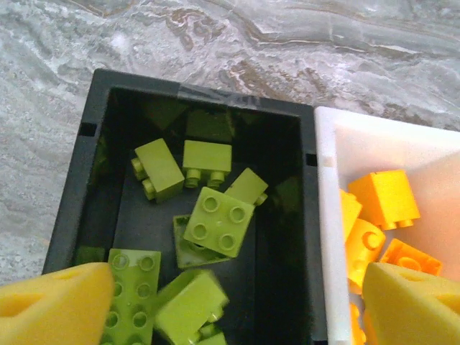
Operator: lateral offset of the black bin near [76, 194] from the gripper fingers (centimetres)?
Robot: left by 6.8 centimetres
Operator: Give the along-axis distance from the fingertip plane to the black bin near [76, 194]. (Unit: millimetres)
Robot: around 34 millimetres
